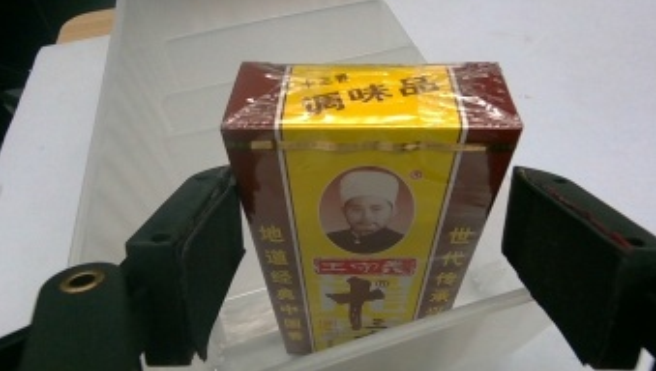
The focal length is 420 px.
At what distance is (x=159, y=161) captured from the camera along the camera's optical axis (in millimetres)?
183

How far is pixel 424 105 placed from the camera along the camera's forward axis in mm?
80

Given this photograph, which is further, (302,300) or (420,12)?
(420,12)

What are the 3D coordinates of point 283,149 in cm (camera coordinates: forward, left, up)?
(8.1, 0.9, 0.7)

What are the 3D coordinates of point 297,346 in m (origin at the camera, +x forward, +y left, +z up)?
(0.159, 0.012, -0.060)

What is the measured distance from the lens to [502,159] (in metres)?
0.081

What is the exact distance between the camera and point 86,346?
0.051 m

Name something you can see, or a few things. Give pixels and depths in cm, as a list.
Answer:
- box (368, 203): 9.0 cm
- bin (213, 45): 22.9 cm

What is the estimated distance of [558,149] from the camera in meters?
0.241

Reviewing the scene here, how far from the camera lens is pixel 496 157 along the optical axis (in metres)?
0.081

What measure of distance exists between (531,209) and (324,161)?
4.5 centimetres

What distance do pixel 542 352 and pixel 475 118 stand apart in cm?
14.0

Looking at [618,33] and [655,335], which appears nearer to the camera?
[655,335]

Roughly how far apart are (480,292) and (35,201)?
0.803 feet

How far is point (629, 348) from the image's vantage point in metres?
0.068

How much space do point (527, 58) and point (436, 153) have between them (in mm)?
262

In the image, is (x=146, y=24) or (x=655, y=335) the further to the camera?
(x=146, y=24)

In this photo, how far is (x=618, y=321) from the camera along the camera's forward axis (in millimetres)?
67
